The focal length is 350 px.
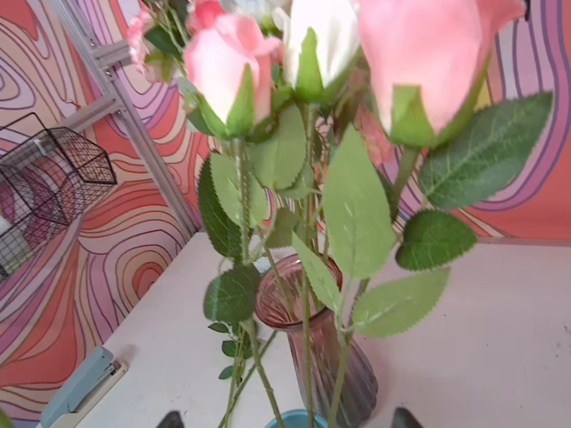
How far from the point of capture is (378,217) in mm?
151

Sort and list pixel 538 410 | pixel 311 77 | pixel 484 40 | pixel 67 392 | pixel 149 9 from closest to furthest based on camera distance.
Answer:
pixel 484 40 < pixel 311 77 < pixel 149 9 < pixel 538 410 < pixel 67 392

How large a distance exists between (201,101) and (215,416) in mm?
481

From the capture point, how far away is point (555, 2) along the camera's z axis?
440 millimetres

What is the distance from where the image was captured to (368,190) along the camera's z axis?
0.150 metres

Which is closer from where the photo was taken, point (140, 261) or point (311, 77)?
point (311, 77)

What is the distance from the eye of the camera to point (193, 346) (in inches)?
25.79

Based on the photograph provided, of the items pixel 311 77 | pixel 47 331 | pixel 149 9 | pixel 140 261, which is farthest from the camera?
pixel 140 261

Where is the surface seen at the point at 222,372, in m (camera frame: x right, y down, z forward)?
(-0.108, 0.254, 0.582)

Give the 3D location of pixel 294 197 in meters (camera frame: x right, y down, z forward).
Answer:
(0.006, -0.009, 0.224)

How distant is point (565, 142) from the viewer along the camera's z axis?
0.519 m

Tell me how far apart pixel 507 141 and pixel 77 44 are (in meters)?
0.872

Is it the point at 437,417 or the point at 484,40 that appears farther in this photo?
the point at 437,417

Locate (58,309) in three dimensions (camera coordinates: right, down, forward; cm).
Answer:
(-48.1, 18.9, 72.5)

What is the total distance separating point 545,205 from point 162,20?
24.22 inches

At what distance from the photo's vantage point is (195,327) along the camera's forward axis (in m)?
0.695

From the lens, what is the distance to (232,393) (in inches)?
20.87

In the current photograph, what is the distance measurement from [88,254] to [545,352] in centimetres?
85.5

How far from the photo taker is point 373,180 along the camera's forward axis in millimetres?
148

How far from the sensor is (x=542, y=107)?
137mm

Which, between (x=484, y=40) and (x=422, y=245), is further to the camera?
(x=422, y=245)

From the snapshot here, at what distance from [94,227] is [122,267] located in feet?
0.372

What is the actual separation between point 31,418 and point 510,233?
978 millimetres
